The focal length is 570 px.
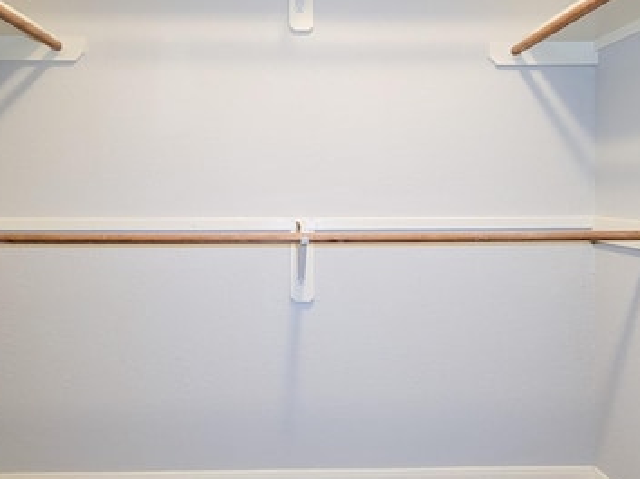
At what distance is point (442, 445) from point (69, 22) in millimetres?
1748

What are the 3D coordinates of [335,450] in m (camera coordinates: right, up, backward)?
(0.05, -0.67, -1.83)

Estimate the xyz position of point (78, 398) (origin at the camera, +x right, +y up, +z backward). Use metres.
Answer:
(-0.74, -0.49, -1.82)

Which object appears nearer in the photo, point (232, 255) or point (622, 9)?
point (622, 9)

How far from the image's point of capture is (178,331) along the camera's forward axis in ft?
5.92

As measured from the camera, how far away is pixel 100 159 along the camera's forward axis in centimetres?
177

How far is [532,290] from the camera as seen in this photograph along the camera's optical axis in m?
1.79

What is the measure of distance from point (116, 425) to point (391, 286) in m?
0.96

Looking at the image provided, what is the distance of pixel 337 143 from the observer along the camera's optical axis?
176 cm

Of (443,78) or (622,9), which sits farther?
(443,78)

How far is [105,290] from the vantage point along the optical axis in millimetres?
1797

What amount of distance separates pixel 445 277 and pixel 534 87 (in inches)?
26.1

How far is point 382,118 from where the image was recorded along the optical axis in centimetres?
176

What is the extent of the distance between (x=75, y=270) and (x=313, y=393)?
830 mm

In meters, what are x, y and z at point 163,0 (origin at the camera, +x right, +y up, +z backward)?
(-0.48, 0.73, -1.74)

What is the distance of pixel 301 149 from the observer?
1.76 metres

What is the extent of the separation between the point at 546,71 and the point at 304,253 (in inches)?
37.5

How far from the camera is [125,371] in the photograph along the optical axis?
181 centimetres

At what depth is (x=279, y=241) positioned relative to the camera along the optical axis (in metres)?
1.46

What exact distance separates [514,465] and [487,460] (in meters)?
0.09
